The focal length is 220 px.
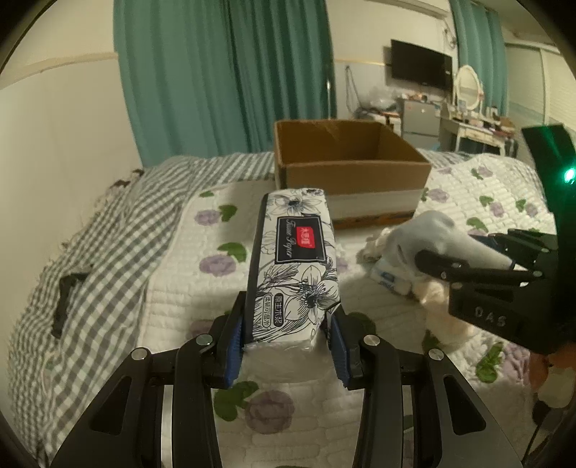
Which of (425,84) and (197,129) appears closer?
(197,129)

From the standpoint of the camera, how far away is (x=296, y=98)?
179.2cm

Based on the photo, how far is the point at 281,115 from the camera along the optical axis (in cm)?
191.8

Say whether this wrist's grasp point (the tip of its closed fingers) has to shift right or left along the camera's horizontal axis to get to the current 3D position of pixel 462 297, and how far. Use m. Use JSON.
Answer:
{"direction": "right", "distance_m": 0.105}

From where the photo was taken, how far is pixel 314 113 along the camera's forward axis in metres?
1.90

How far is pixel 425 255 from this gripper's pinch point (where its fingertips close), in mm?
115

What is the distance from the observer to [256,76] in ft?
5.48

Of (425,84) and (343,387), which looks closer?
(343,387)

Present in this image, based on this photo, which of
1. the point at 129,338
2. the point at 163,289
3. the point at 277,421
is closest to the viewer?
the point at 277,421

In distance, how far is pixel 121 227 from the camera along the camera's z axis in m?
0.27

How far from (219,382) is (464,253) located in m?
0.17

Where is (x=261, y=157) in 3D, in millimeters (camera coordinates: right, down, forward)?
(-61, -220, 545)

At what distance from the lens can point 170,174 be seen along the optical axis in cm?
49.4

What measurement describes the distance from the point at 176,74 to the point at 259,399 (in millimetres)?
1306

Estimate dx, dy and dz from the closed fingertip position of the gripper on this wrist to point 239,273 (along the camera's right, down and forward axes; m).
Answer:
(-0.055, 0.003, 0.131)

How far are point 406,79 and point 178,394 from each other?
241.5cm

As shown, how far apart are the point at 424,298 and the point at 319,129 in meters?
0.33

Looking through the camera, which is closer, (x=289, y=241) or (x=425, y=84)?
(x=289, y=241)

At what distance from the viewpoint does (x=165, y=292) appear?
0.733ft

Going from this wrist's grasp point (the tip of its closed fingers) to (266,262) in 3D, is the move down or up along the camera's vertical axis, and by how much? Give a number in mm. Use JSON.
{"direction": "up", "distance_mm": 25}

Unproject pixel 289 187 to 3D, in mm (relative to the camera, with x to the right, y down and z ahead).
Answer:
(6, -64, 254)

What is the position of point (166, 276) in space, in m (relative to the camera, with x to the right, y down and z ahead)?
(-0.145, 0.042, 0.242)

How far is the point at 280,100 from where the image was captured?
182.2 cm

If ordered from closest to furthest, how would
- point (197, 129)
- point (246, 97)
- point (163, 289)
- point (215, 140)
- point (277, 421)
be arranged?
1. point (277, 421)
2. point (163, 289)
3. point (197, 129)
4. point (215, 140)
5. point (246, 97)

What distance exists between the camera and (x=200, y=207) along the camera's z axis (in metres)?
0.36

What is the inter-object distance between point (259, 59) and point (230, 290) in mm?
2213

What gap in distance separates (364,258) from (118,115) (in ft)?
2.60
